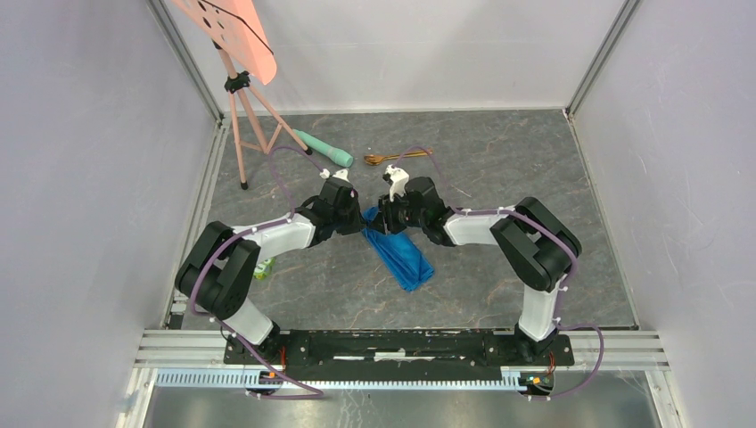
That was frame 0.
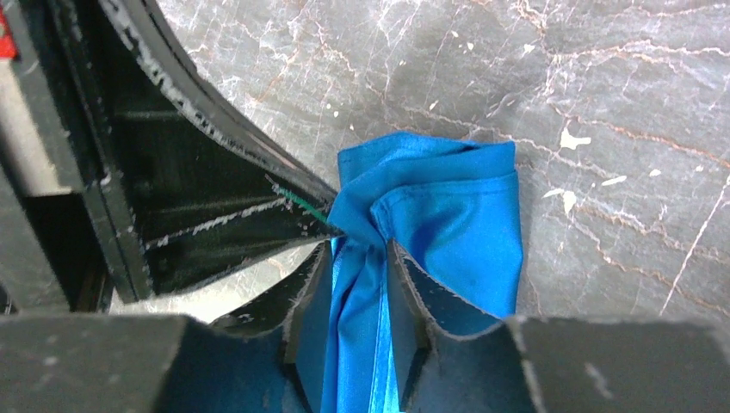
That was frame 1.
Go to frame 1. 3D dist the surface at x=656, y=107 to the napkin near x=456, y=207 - 84mm
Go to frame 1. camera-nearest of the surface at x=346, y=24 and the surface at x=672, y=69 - The surface at x=672, y=69
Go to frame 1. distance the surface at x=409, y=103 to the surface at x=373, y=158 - 44mm
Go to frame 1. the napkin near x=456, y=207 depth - 151mm
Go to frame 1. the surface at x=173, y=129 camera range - 100mm
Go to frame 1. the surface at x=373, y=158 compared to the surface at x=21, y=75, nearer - The surface at x=21, y=75
